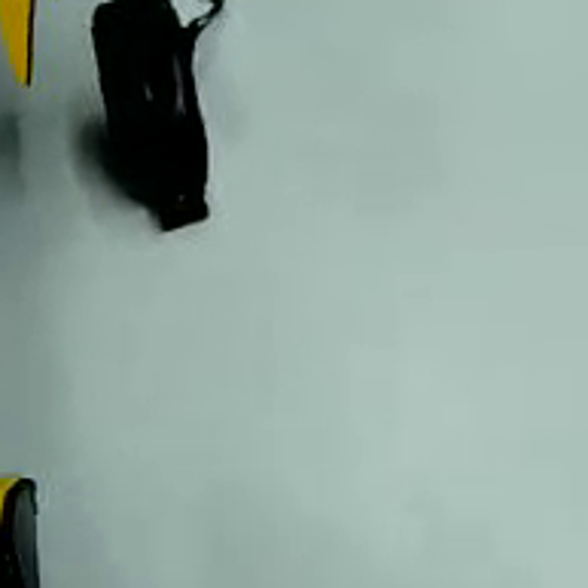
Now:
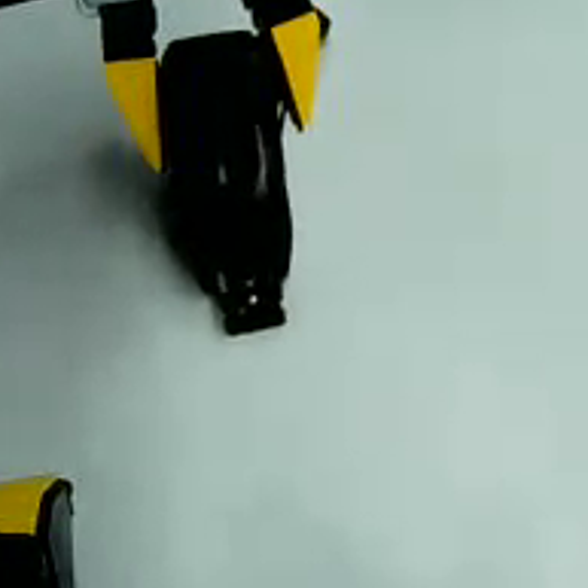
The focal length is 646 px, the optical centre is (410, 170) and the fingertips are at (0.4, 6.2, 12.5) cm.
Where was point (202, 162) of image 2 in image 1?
[130, 88]
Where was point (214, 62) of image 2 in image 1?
[134, 13]
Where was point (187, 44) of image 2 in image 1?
[110, 5]
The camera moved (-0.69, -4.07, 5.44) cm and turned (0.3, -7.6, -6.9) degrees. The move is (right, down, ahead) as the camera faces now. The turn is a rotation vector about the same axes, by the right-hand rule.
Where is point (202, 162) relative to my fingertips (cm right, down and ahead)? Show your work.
Match in image 1: (130, 88)
Lens distortion: too large to triangulate
Estimated depth ≈ 23.0 cm
Right of the camera ≈ -7.7 cm
Down from the camera ≈ -0.3 cm
Offset = (right, down, depth) - fingertips = (-7.7, -0.3, 23.0) - (0.4, 6.2, 12.5) = (-8.1, -6.5, 10.5) cm
Between the fingers? no
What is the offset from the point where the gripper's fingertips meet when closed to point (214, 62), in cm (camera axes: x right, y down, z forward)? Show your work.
Match in image 1: (134, 13)
Lens distortion: too large to triangulate
Estimated depth ≈ 22.9 cm
Right of the camera ≈ -7.2 cm
Down from the camera ≈ -4.0 cm
Offset = (right, down, depth) - fingertips = (-7.2, -4.0, 22.9) - (0.4, 6.2, 12.5) = (-7.6, -10.2, 10.4) cm
Between the fingers? no
